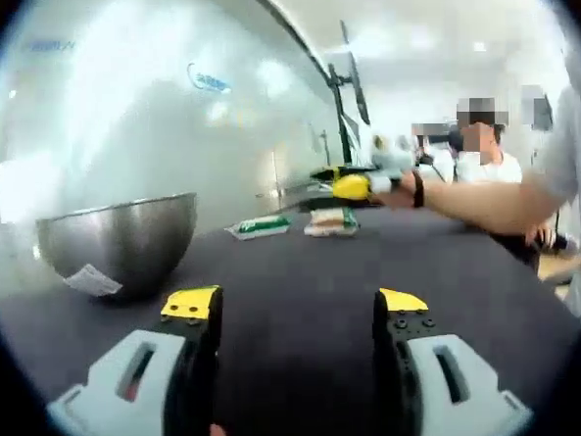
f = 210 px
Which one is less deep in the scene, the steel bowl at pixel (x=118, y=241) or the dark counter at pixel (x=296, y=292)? The steel bowl
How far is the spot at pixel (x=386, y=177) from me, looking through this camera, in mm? About 292 mm
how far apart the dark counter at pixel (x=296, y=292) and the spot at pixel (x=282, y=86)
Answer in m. About 1.31 m
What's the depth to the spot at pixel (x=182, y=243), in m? About 0.26 m
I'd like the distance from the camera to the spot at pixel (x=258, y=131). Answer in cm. About 91 cm
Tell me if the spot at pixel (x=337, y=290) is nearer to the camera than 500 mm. Yes
